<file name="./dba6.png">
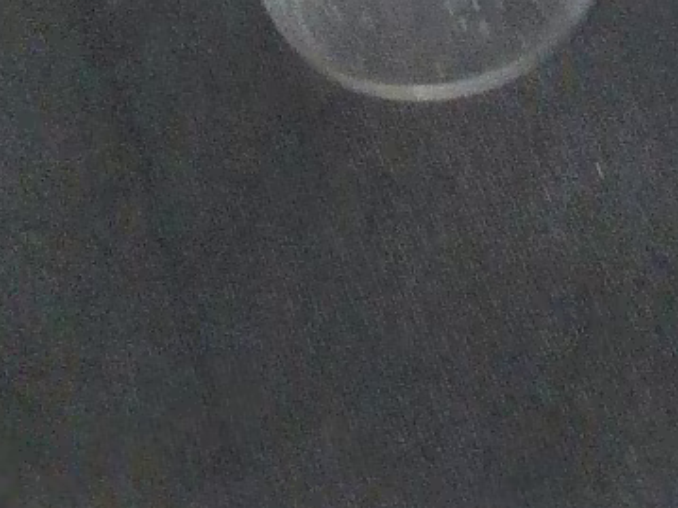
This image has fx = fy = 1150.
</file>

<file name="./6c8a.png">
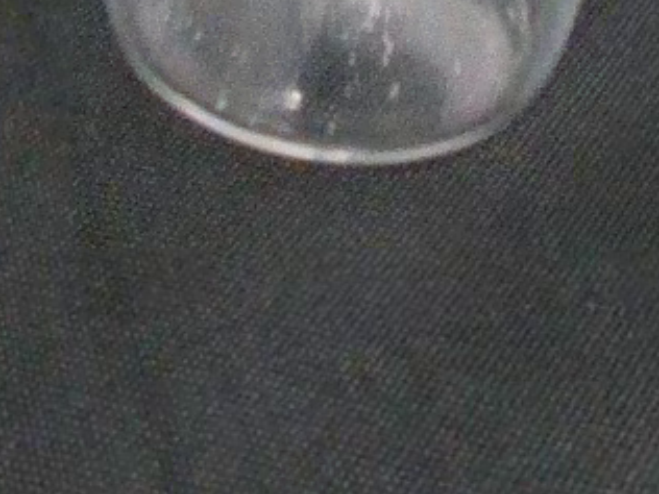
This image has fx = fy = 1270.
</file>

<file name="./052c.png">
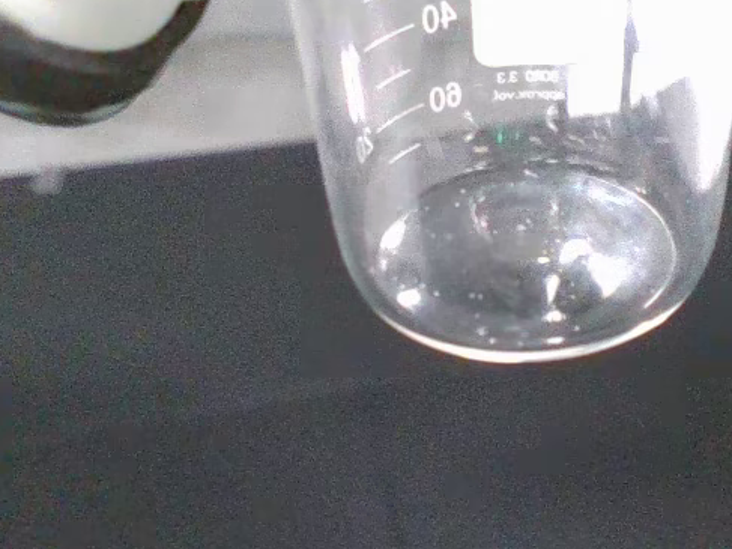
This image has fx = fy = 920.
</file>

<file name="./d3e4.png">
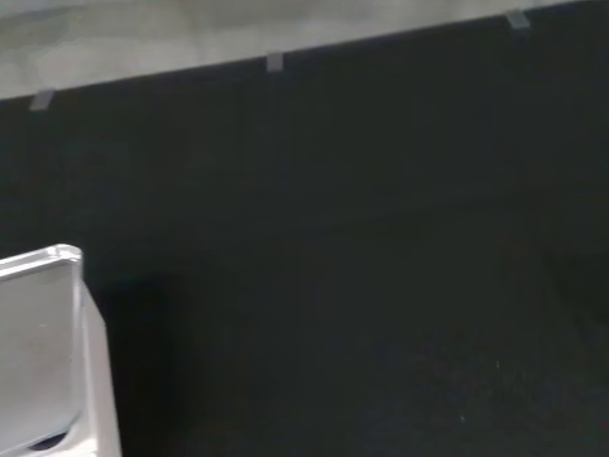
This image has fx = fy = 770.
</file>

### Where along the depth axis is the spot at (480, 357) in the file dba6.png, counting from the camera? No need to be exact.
around 14 centimeters

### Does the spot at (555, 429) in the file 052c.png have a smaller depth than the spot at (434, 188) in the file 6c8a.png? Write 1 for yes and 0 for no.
0

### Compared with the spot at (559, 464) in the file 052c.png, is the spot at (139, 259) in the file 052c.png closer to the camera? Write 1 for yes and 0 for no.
0

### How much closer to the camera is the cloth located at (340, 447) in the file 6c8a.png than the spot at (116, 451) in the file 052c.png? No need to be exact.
33 centimeters

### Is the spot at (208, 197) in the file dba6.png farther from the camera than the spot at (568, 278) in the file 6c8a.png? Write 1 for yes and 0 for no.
1

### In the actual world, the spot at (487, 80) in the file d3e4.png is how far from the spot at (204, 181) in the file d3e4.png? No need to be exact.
around 30 centimeters

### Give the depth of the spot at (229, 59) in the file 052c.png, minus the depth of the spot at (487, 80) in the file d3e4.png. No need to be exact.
27 centimeters

